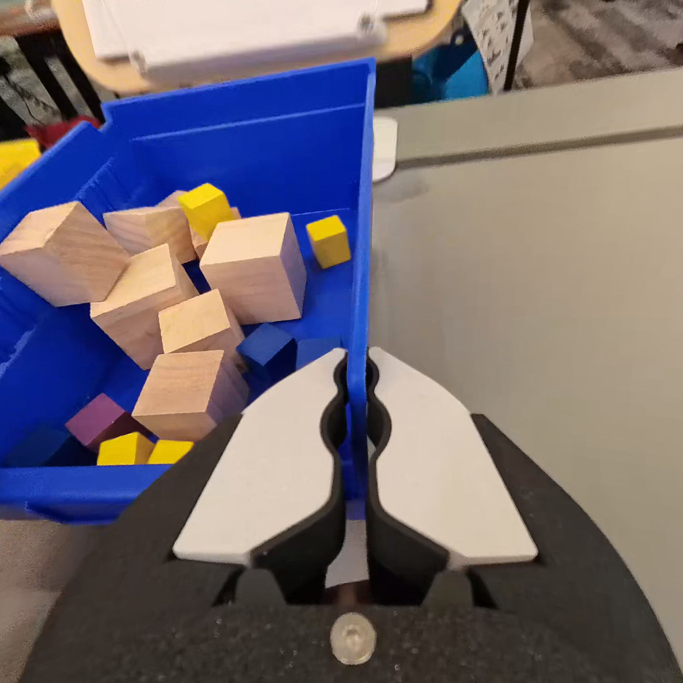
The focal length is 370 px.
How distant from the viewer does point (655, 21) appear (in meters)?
2.66

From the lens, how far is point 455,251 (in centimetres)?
32.1

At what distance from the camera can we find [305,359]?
0.668 feet

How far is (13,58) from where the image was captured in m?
2.97

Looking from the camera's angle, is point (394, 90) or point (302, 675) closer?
point (302, 675)

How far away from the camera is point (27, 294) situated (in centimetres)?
22.5

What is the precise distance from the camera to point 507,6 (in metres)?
1.82

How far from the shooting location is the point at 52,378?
227mm

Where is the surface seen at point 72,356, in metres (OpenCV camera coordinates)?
(-0.167, 0.012, 0.241)

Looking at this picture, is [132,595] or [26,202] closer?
[132,595]

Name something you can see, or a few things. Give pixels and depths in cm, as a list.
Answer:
- grey table (586, 273): 27.7 cm

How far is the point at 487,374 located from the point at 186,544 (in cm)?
20.9

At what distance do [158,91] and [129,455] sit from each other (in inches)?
13.40

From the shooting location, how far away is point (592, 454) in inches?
7.32

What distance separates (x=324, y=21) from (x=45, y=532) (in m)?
0.41

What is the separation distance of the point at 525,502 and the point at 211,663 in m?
0.06

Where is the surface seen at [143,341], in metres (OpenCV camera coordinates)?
(-0.122, 0.003, 0.239)

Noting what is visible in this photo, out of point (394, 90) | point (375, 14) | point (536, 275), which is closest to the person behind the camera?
point (536, 275)
